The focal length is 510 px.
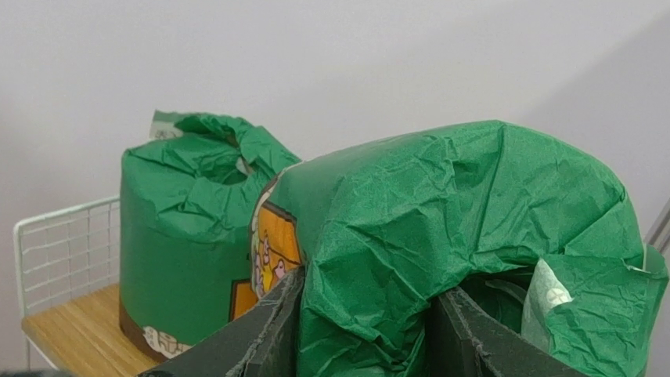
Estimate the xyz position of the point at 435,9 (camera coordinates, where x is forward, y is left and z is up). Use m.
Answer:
(0.507, -0.101, 0.176)

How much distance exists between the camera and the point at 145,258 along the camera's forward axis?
27.2cm

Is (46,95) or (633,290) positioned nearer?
(633,290)

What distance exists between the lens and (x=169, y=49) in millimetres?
449

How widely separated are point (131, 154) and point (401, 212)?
22.8 cm

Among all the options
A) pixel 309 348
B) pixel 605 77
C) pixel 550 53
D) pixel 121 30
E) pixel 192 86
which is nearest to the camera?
pixel 309 348

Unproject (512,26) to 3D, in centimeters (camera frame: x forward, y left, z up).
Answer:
(54.3, -19.1, 17.4)

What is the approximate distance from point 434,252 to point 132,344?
10.19 inches

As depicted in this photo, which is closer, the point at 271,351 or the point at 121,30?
the point at 271,351

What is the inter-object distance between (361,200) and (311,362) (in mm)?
38

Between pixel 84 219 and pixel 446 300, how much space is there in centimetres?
26.7

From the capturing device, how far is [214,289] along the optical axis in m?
0.267

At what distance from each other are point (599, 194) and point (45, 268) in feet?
0.995

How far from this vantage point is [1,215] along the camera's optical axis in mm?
467

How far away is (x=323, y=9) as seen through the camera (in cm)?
47.4

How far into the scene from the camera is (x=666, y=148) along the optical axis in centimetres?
72.1

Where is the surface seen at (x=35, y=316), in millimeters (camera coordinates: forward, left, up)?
(318, 182, -79)

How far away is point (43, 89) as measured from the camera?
1.416ft

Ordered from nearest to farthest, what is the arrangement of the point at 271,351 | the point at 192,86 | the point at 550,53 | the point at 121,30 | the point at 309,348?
the point at 271,351
the point at 309,348
the point at 121,30
the point at 192,86
the point at 550,53

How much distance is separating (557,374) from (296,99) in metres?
0.453

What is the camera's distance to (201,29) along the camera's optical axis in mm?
450

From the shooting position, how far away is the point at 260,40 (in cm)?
46.9

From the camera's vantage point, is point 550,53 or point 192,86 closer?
point 192,86
